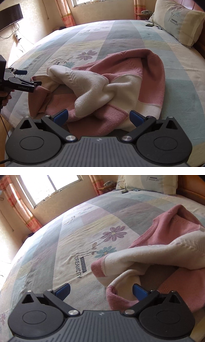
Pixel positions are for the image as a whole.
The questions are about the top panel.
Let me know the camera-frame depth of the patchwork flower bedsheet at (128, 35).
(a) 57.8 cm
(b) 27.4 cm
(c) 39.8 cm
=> (a)
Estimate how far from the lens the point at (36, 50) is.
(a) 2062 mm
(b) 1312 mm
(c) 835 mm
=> (c)
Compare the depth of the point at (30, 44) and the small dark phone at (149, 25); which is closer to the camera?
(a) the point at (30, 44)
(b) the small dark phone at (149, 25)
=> (b)
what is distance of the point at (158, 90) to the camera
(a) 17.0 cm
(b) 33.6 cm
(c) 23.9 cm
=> (c)
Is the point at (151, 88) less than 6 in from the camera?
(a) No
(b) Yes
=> (a)
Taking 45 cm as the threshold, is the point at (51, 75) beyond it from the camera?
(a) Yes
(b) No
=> (b)
